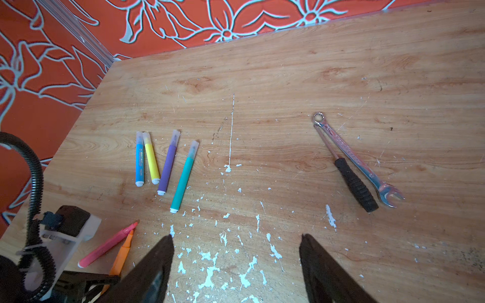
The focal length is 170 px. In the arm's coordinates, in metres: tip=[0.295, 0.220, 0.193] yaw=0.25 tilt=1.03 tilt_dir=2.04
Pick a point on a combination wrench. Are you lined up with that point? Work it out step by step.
Combination wrench: at (354, 157)
Going straight down, the gripper lands at: (276, 247)
Offset right in the picture ≈ 0.130 m
Offset up in the picture ≈ 0.110 m
Picture right, in the arm's axes = (cos(yaw), sin(yaw)) = (cos(0.25), sin(0.25)) = (0.969, 0.247)
Picture up, in the arm's axes = (-sin(yaw), cos(yaw)) = (-0.247, 0.969)
Move = offset right × picture right + offset up × picture up = 0.130 × (0.969, 0.247) + 0.110 × (-0.247, 0.969) = (0.099, 0.139) m
Target = tip + move = (0.295, 0.220) + (0.099, 0.139) = (0.394, 0.359) m
Length of the move = √(0.099² + 0.139²) = 0.171 m
Lined up (within 0.02 m)? 0.171 ≥ 0.02, so no
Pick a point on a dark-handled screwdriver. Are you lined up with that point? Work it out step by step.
Dark-handled screwdriver: at (352, 178)
Going straight down, the gripper lands at: (276, 247)
Offset right in the picture ≈ 0.115 m
Offset up in the picture ≈ 0.077 m
Picture right, in the arm's axes = (cos(yaw), sin(yaw)) = (cos(0.25), sin(0.25)) = (0.969, 0.247)
Picture up, in the arm's axes = (-sin(yaw), cos(yaw)) = (-0.247, 0.969)
Move = offset right × picture right + offset up × picture up = 0.115 × (0.969, 0.247) + 0.077 × (-0.247, 0.969) = (0.092, 0.103) m
Target = tip + move = (0.295, 0.220) + (0.092, 0.103) = (0.387, 0.323) m
Length of the move = √(0.092² + 0.103²) = 0.138 m
Lined up (within 0.02 m)? 0.138 ≥ 0.02, so no
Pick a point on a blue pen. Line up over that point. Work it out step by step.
Blue pen: at (139, 162)
Going straight down, the gripper lands at: (276, 247)
Offset right in the picture ≈ -0.274 m
Offset up in the picture ≈ 0.156 m
Picture right, in the arm's axes = (cos(yaw), sin(yaw)) = (cos(0.25), sin(0.25)) = (0.969, 0.247)
Picture up, in the arm's axes = (-sin(yaw), cos(yaw)) = (-0.247, 0.969)
Move = offset right × picture right + offset up × picture up = -0.274 × (0.969, 0.247) + 0.156 × (-0.247, 0.969) = (-0.304, 0.083) m
Target = tip + move = (0.295, 0.220) + (-0.304, 0.083) = (-0.009, 0.303) m
Length of the move = √((-0.304)² + 0.083²) = 0.315 m
Lined up to begin with (within 0.02 m)? 0.315 ≥ 0.02, so no
